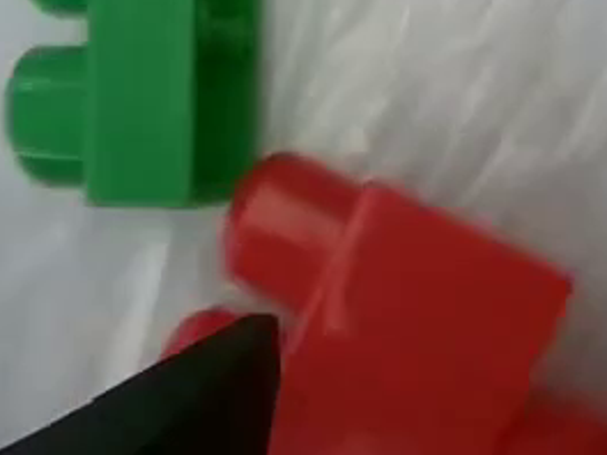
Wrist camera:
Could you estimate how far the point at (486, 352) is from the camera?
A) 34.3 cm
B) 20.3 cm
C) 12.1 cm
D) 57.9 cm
C
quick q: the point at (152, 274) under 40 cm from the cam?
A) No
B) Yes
B
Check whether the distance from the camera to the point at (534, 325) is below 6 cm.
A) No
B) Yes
A
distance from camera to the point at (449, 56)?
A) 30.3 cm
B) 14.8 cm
B
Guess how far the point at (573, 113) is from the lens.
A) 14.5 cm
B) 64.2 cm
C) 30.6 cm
A
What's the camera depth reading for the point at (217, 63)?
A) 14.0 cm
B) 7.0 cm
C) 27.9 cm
A
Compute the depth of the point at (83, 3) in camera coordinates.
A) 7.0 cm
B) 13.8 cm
B
